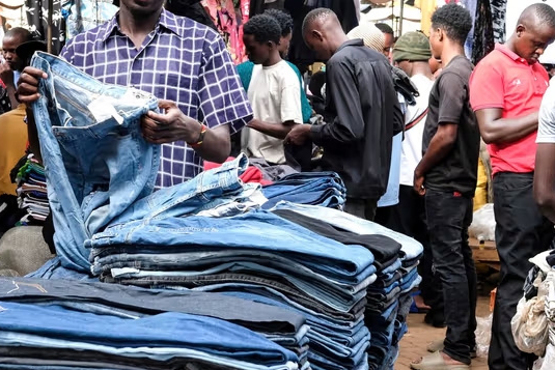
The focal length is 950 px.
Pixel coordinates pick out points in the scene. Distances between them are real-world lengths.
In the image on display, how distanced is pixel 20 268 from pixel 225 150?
265 centimetres

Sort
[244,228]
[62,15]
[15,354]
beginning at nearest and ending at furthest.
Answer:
[15,354] → [244,228] → [62,15]

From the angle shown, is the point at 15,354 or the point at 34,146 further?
the point at 34,146

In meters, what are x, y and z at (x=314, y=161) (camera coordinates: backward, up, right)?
(-7.38, 0.19, 0.29)

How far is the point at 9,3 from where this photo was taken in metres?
14.0

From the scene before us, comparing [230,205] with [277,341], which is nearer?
[277,341]

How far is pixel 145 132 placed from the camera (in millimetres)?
2559

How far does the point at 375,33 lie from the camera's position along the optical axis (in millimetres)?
7594

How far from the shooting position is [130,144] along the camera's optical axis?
2572 mm

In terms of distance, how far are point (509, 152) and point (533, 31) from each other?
2.52 ft

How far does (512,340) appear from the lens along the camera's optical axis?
597 centimetres

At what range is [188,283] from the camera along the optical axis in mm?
2266

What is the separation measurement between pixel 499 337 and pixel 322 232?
3881 millimetres

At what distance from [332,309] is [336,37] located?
15.9 feet

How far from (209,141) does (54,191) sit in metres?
0.48

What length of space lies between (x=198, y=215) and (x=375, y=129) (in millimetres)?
4028

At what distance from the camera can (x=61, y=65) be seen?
264 cm

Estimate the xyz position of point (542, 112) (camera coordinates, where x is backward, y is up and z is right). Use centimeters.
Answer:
(-478, 36, 133)

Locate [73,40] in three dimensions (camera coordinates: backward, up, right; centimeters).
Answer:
(-309, 47, -67)

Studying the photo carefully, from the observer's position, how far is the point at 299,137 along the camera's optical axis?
22.5 ft

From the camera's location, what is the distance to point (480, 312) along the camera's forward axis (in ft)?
28.1

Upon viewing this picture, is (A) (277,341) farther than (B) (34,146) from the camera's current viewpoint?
No

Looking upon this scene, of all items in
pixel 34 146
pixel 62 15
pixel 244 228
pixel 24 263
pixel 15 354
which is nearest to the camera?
pixel 15 354
